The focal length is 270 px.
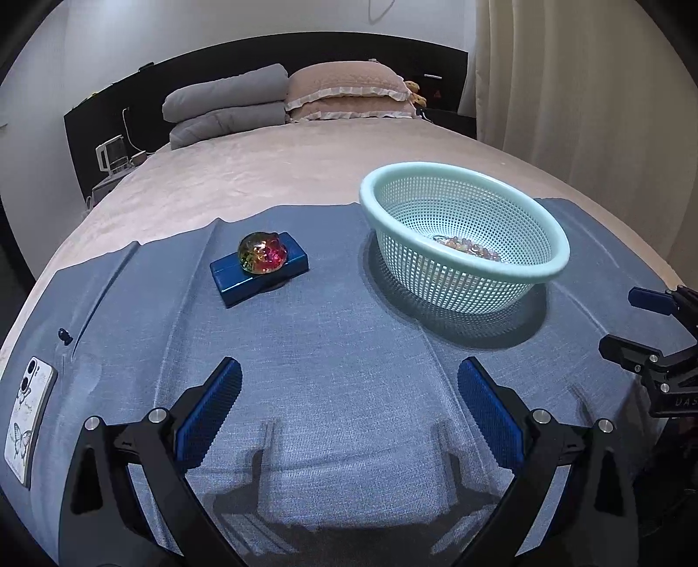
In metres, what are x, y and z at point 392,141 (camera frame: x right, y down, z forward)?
(0.133, -0.416, 0.688)

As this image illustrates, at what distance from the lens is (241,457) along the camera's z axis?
5.03 inches

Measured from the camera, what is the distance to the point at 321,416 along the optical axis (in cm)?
15.2

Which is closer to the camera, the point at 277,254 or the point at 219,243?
the point at 277,254

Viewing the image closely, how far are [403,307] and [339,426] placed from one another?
112 mm

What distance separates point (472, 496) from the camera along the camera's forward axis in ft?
0.348

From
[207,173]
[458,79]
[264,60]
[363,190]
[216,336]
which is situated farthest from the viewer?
[458,79]

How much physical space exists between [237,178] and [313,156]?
0.601ft

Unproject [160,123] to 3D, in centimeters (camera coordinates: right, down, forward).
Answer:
(-111.5, -96.9, 109.6)

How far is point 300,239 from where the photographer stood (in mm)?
289

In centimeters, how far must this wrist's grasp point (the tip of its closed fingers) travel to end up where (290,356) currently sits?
7.0

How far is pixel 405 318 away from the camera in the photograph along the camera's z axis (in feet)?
0.695

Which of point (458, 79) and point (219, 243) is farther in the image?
point (458, 79)

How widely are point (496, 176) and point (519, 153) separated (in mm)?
1042

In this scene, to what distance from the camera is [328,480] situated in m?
0.121

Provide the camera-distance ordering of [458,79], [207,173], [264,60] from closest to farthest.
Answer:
[207,173] < [264,60] < [458,79]

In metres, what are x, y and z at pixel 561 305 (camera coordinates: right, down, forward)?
(0.227, 0.022, 0.216)

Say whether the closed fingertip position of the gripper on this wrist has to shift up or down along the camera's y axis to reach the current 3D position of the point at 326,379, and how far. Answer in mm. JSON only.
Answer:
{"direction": "down", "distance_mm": 28}

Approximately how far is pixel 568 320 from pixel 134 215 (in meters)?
0.707

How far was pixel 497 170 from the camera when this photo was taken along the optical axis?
0.547m

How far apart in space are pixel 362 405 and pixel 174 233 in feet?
1.129

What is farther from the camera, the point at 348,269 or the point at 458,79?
the point at 458,79

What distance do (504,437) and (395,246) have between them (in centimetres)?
15.9

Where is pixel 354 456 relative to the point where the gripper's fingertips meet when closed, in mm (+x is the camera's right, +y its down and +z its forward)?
(5, 64, 2)

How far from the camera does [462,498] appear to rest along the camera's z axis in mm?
107

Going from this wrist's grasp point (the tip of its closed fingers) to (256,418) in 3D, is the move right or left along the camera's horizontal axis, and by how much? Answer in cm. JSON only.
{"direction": "left", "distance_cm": 5.7}

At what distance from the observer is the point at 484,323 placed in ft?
0.675
